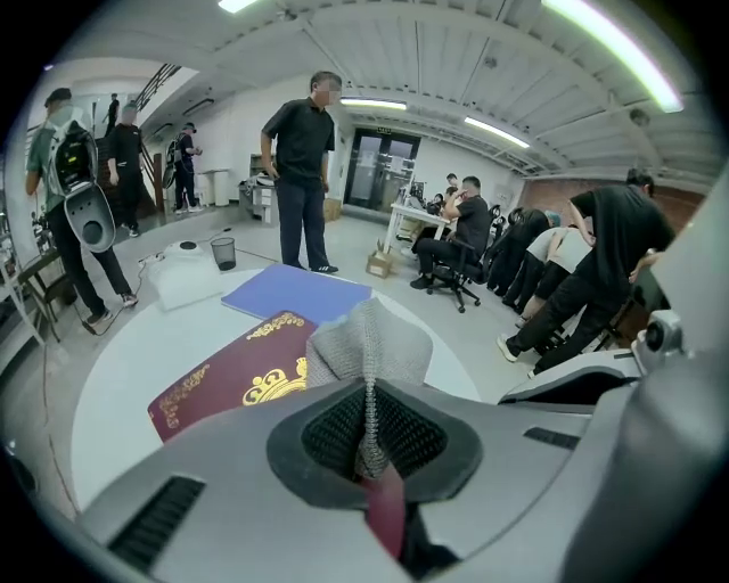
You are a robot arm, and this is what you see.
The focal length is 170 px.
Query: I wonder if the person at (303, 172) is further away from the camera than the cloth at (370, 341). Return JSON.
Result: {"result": true}
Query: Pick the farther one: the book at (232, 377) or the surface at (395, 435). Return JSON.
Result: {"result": "book at (232, 377)"}
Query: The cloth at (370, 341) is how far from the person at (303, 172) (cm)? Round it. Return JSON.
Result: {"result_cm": 140}
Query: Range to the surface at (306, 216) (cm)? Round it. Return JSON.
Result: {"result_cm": 132}
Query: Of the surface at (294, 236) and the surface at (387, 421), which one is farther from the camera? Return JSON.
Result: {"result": "surface at (294, 236)"}
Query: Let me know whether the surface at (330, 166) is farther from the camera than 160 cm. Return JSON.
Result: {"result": true}
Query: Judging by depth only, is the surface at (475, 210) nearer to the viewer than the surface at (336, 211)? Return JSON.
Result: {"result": true}
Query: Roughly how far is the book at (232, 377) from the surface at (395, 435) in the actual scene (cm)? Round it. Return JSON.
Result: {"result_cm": 12}
